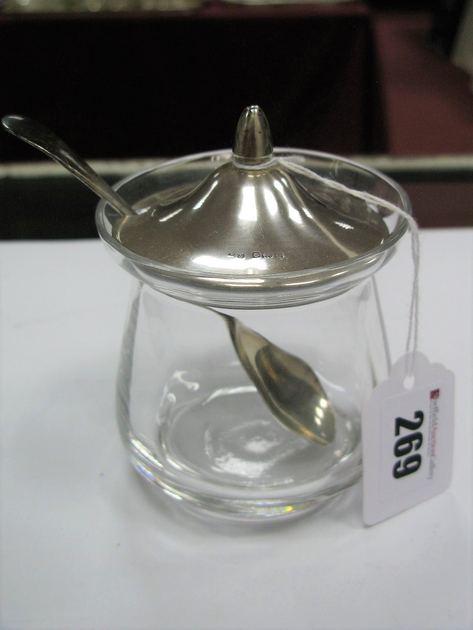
<question>For a two-finger grasp, how wide is the glass preserve jar? (in m) Round it. Leave out the unit.</question>
<answer>0.07</answer>
<question>The silver lid length? (in m) Round it. Leave out the unit.</question>
<answer>0.08</answer>
<question>What distance is the glass preserve jar from the camera at? (in m) Round it. Leave out the unit.</question>
<answer>0.29</answer>
<question>What depth would a depth sensor at the camera report for the silver lid? (in m) Round it. Leave out the unit.</question>
<answer>0.25</answer>
<question>which is bigger between the auction tag and the glass preserve jar</question>
<answer>glass preserve jar</answer>
